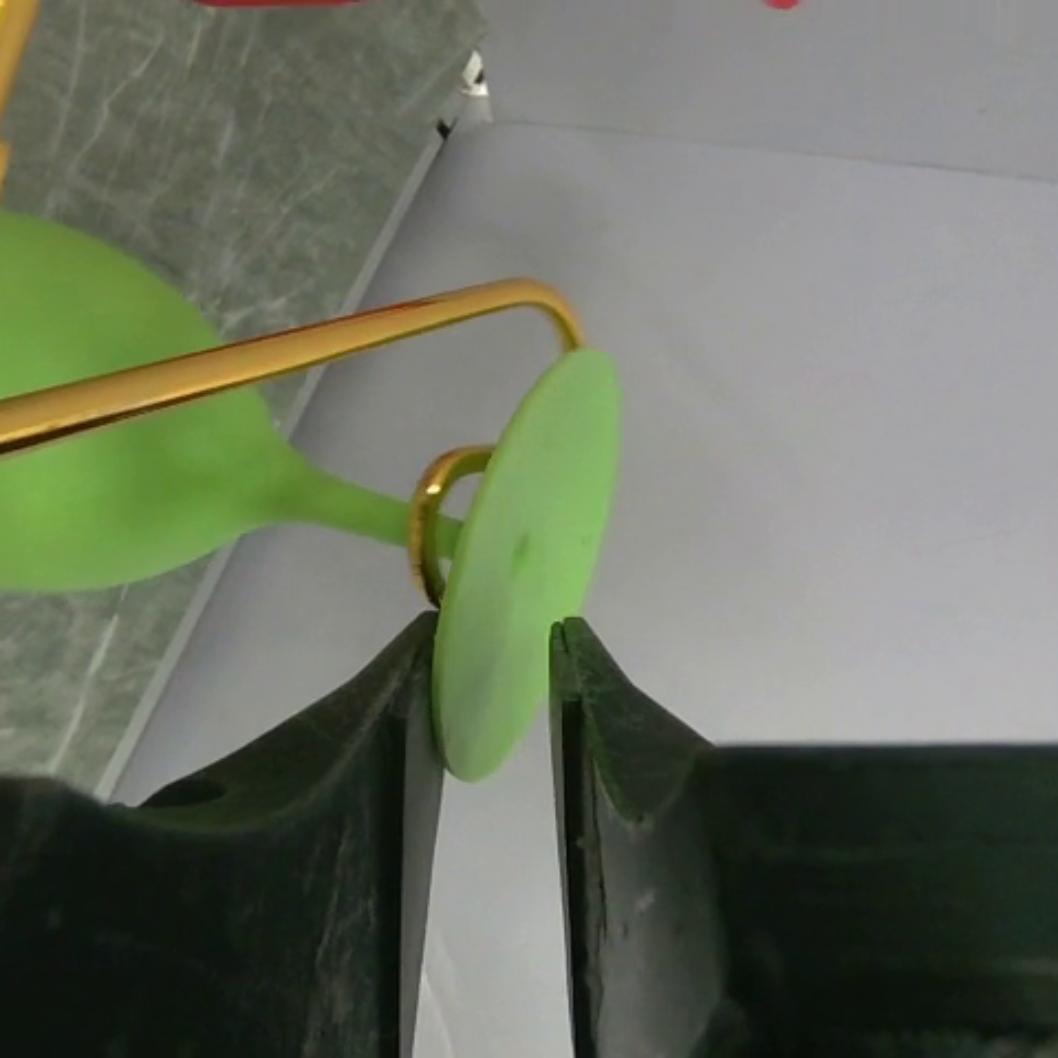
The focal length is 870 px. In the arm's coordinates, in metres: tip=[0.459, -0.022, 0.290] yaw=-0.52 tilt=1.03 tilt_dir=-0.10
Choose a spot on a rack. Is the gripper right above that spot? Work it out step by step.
Rack: at (210, 382)
Spot straight below the gripper: (516, 620)
Gap right in the picture ~ -0.052 m
Gap up in the picture ~ 0.060 m
Picture right, in the arm's axes = (cos(yaw), sin(yaw)) = (cos(-0.52), sin(-0.52)) = (0.868, -0.497)
Picture up, in the arm's axes = (-sin(yaw), cos(yaw)) = (0.497, 0.868)
Move = gap right * picture right + gap up * picture up = -0.052 * (0.868, -0.497) + 0.060 * (0.497, 0.868) = (-0.015, 0.078) m
New position = tip + move = (0.459, -0.022) + (-0.015, 0.078) = (0.444, 0.056) m
Distance to move = sqrt((-0.015)**2 + 0.078**2) = 0.079 m
Lined up (within 0.02 m)? 0.079 >= 0.02, so no
